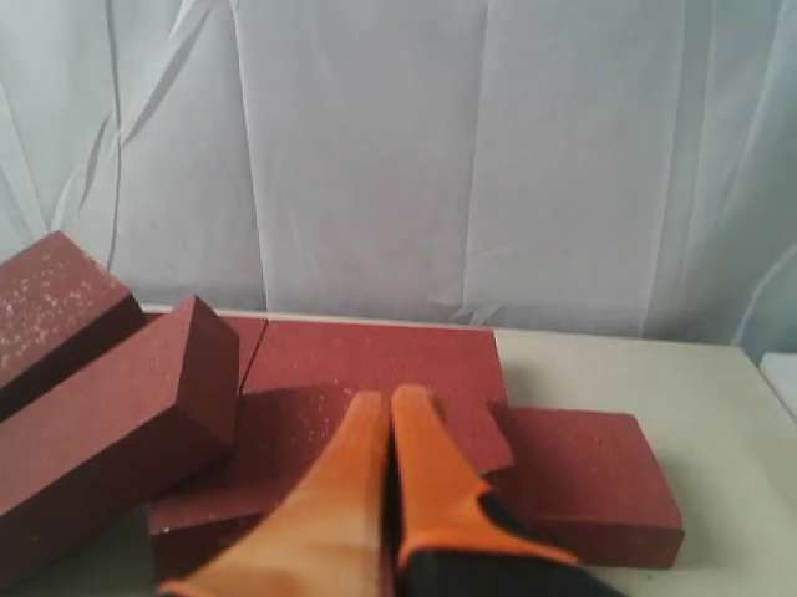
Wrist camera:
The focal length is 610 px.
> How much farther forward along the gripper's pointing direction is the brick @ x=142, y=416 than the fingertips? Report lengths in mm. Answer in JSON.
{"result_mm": 208}
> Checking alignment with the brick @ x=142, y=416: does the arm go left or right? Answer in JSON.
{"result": "left"}
